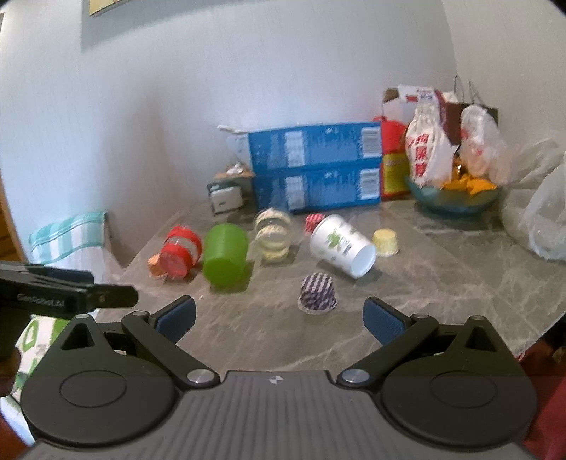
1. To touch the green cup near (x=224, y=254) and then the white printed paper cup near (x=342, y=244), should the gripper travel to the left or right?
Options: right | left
right
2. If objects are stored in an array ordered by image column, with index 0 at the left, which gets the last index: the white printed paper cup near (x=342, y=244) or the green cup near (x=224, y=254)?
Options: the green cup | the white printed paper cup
the white printed paper cup
